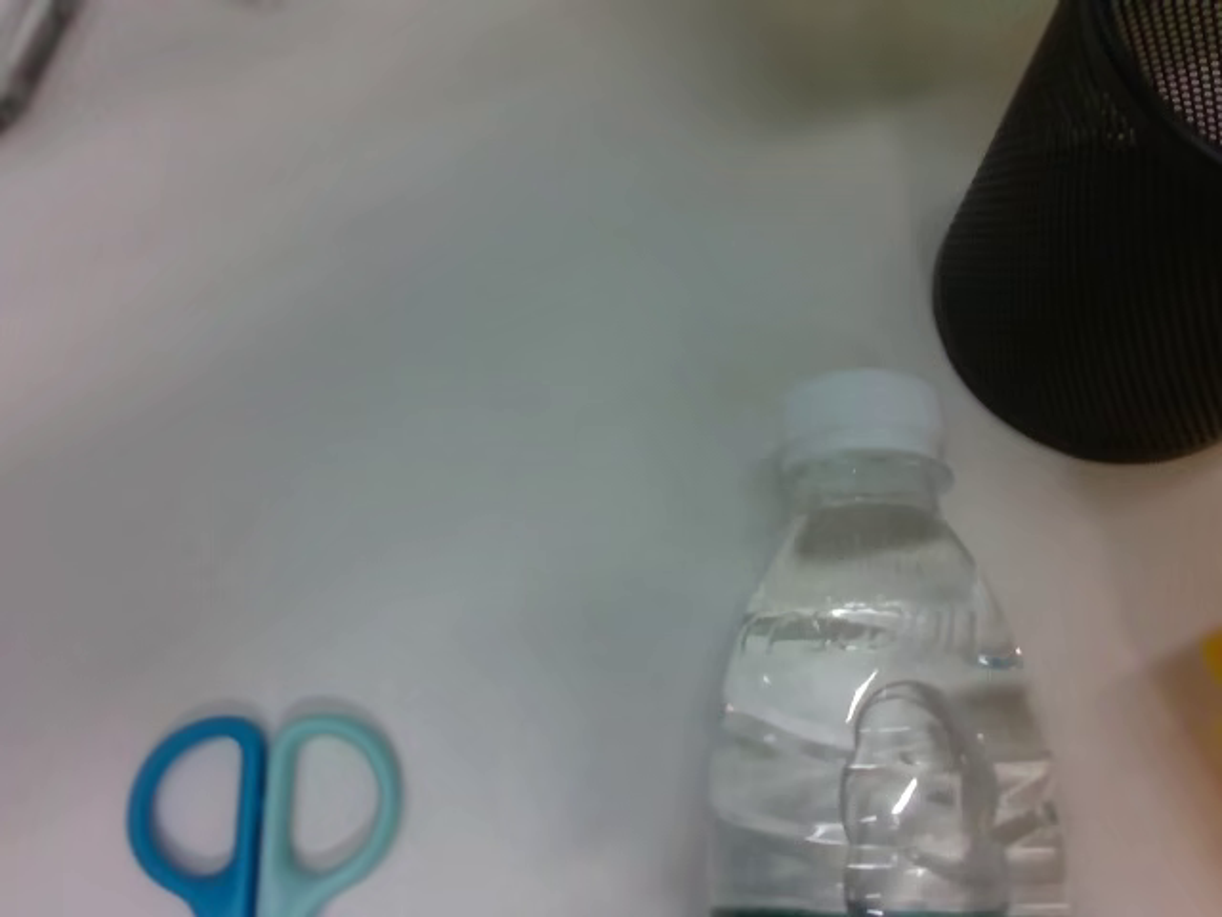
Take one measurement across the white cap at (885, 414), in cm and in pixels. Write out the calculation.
Actual size ~ 3.2 cm
Endpoints: (786, 422), (940, 410)
Size in pixels = sqrt((940 - 786)**2 + (422 - 410)**2) = 154 px
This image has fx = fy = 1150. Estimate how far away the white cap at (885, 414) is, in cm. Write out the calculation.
Depth = focal length * actual size / size in pixels = 1150 * 3.2 / 154 = 23.9 cm
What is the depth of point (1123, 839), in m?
0.23
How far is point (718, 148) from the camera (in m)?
0.29
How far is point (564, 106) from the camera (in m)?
0.29
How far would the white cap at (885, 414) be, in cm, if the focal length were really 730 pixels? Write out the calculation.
Depth = focal length * actual size / size in pixels = 730 * 3.2 / 154 = 15.2 cm
